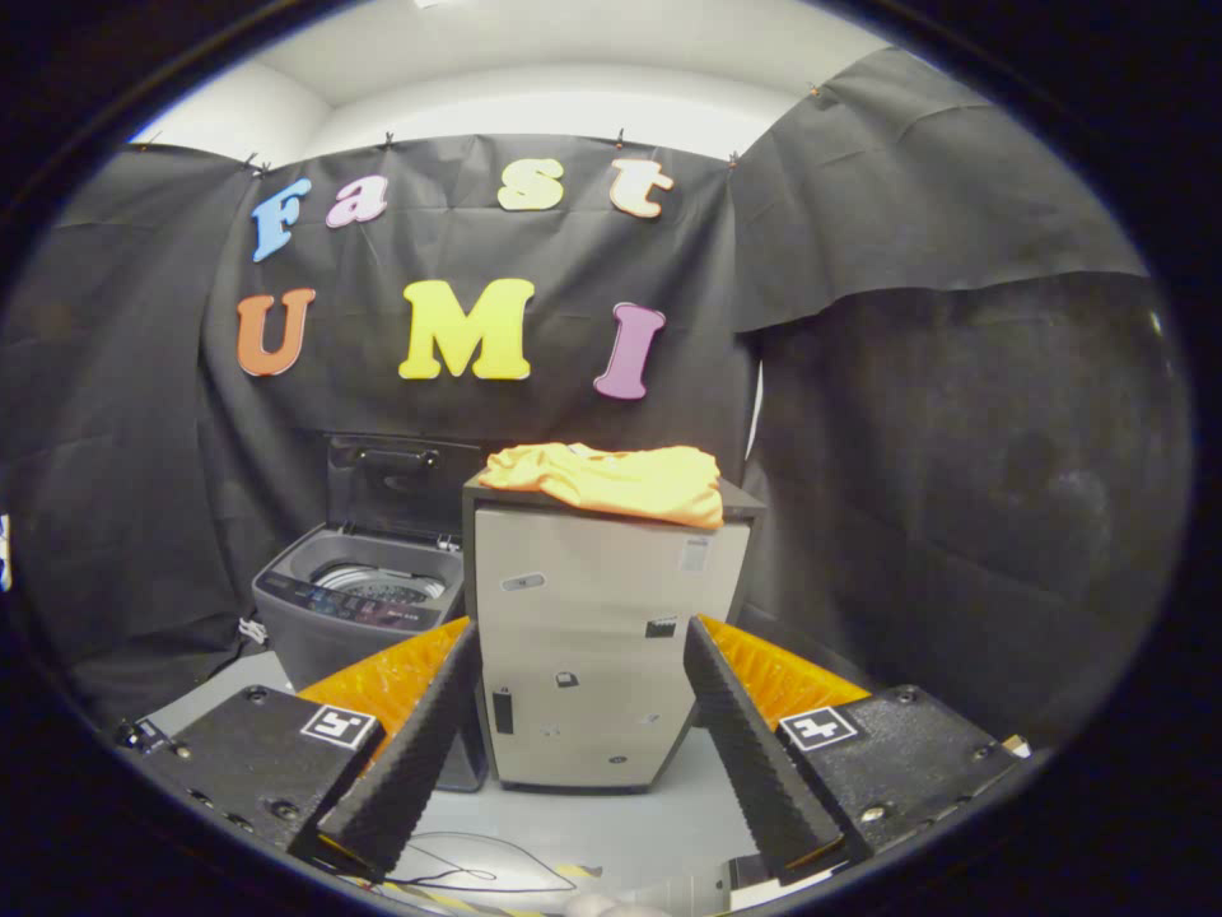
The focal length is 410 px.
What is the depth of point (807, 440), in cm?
84.0
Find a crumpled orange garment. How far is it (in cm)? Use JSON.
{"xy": [616, 482], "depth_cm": 52.4}
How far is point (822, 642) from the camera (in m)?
0.72
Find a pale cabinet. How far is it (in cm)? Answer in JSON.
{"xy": [601, 637], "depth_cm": 54.6}
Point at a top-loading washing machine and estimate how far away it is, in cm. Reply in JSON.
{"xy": [358, 613], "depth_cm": 53.4}
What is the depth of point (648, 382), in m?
1.11
